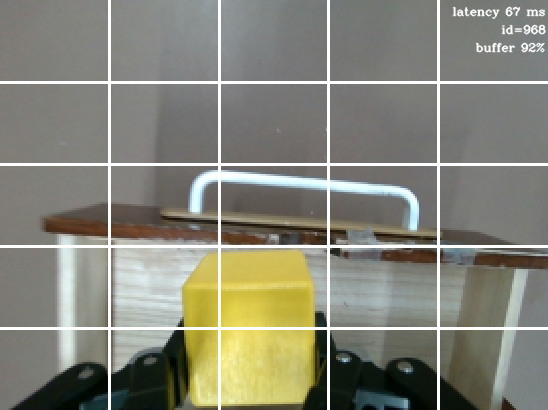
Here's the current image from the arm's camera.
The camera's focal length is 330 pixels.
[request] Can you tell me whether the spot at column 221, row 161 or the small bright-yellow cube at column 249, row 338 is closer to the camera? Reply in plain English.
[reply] Measured from the camera, the closer of the spot at column 221, row 161 and the small bright-yellow cube at column 249, row 338 is the small bright-yellow cube at column 249, row 338.
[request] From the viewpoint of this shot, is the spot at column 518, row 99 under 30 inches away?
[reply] yep
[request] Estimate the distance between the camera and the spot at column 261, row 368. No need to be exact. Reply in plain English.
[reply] From the lens, the spot at column 261, row 368 is about 5 inches away.
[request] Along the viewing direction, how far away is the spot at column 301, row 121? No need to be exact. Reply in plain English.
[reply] The estimated depth of the spot at column 301, row 121 from the camera is 15 inches.
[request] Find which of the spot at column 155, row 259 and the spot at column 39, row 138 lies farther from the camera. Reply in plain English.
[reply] Between the spot at column 39, row 138 and the spot at column 155, row 259, the one that lies farther from the camera is the spot at column 39, row 138.
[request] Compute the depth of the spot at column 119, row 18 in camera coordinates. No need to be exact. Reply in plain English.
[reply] In this image, the depth of the spot at column 119, row 18 is roughly 13 inches.
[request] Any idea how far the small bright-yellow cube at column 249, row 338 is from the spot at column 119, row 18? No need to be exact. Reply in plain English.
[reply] The 3D distance between the small bright-yellow cube at column 249, row 338 and the spot at column 119, row 18 comes to 14 inches.
